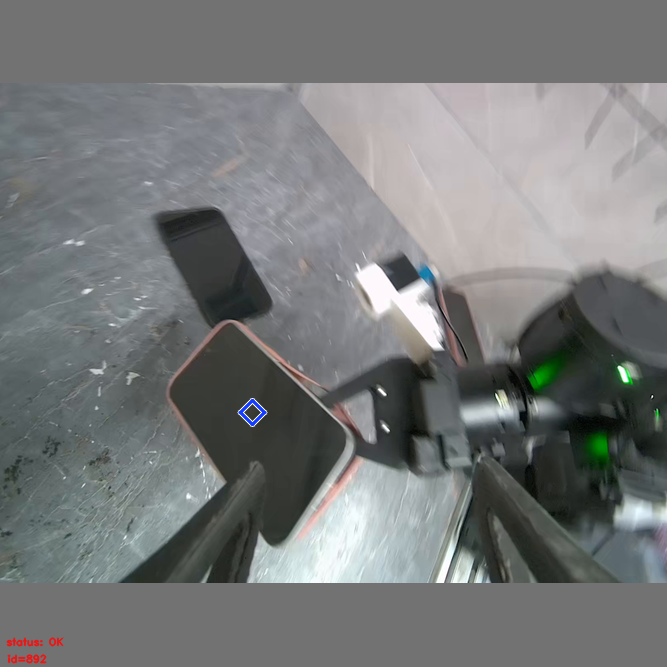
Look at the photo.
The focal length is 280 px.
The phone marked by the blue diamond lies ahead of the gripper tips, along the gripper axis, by 0.07 meters.
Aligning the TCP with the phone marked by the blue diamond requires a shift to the left.
